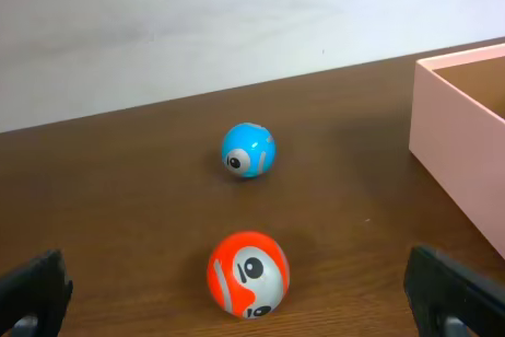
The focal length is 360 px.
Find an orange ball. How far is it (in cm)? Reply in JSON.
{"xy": [247, 265], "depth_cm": 22.9}
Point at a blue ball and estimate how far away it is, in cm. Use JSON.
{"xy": [247, 144], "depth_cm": 36.9}
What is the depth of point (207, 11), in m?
0.561
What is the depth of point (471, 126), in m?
0.269
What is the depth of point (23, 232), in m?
0.389
